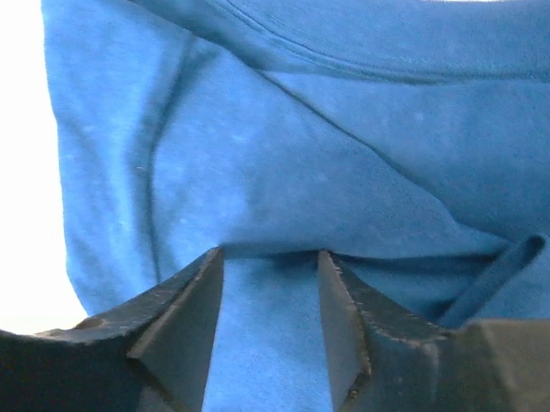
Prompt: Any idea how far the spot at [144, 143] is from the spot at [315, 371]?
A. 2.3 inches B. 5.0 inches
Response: B.

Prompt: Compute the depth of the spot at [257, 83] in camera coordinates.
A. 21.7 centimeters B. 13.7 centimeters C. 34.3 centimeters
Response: B.

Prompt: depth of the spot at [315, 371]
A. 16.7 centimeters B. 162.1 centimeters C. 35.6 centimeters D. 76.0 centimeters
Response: A.

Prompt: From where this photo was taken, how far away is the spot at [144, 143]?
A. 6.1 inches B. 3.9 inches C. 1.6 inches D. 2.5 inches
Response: A.

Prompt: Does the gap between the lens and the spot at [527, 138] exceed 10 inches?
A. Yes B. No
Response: B.

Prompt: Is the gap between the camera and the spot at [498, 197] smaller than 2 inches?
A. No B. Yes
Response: A.

